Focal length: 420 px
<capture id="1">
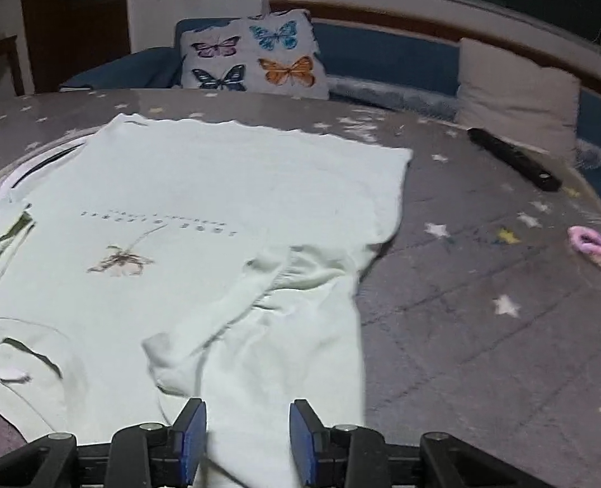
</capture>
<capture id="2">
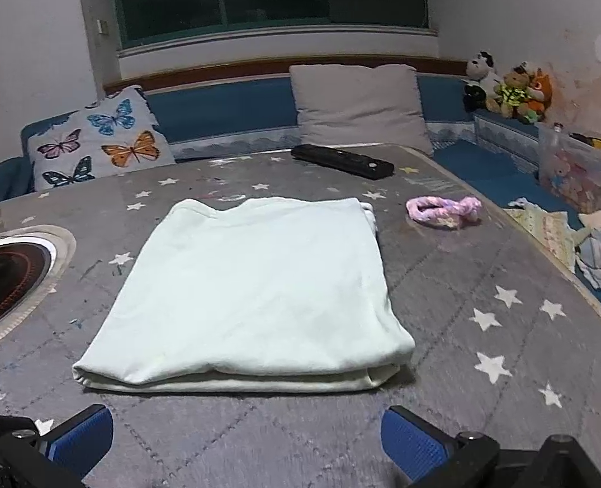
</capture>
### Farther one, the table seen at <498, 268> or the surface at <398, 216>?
The surface at <398, 216>, by depth.

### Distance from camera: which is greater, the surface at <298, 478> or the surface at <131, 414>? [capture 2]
I think the surface at <131, 414>.

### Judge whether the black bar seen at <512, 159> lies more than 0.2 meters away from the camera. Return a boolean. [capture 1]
True

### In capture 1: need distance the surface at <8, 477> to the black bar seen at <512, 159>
About 0.59 meters, straight-line.

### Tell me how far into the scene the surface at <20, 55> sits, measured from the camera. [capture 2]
Its depth is about 1.66 meters.

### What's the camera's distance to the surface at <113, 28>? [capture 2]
I'd estimate 2.20 meters.

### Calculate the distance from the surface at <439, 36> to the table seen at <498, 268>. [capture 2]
approx 2.69 meters

